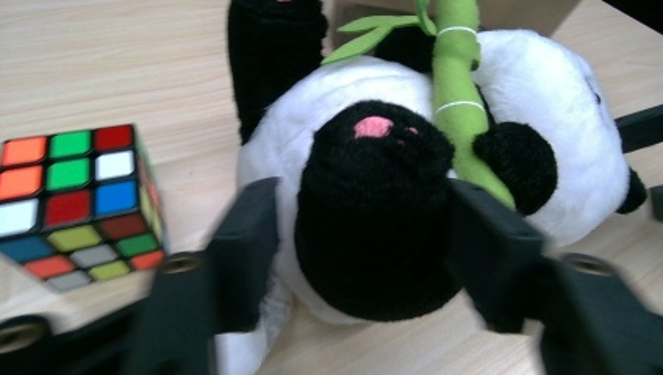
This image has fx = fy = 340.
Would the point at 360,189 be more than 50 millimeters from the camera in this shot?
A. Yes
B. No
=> A.
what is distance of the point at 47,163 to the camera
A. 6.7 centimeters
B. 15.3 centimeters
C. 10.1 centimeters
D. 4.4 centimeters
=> B.
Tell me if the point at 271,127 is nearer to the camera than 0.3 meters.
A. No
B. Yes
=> B.
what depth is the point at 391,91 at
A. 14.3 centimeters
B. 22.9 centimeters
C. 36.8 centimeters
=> A.
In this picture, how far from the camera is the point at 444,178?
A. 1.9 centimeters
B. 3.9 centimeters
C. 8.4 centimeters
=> C.
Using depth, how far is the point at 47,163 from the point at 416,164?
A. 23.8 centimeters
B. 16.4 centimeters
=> B.
